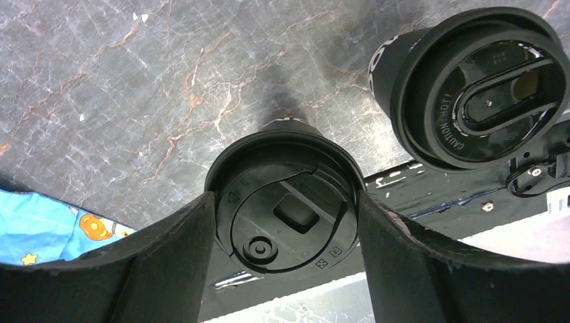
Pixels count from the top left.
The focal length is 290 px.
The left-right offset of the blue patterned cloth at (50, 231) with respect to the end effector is 25.2 centimeters to the left.
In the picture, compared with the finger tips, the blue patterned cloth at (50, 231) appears lower.
